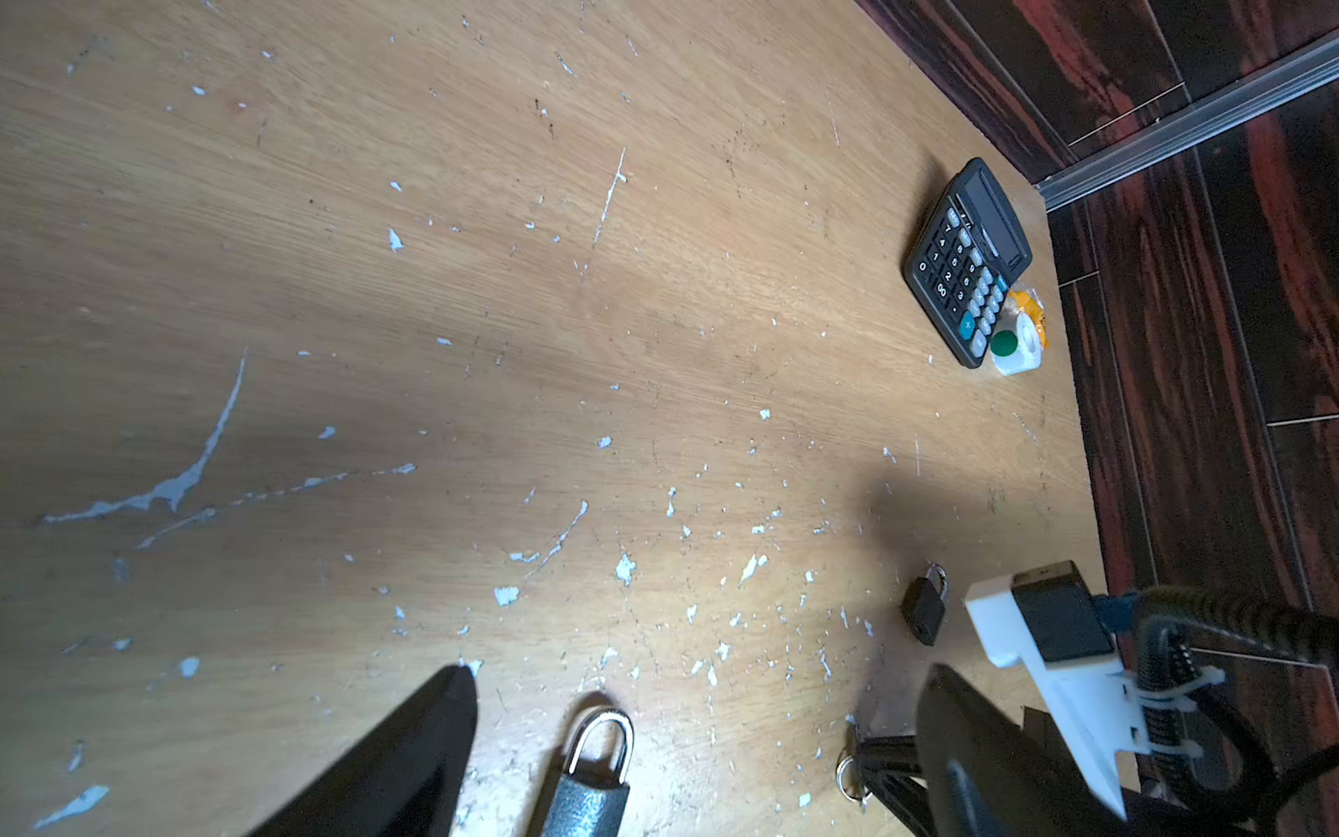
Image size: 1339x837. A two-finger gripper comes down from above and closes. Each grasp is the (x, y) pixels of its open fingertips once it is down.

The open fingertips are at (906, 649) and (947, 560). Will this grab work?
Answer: Yes

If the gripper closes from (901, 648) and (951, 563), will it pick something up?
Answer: Yes

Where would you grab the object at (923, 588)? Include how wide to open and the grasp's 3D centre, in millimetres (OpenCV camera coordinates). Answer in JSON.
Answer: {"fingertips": [[902, 643], [948, 561]], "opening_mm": 83, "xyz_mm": [165, 114, 331]}

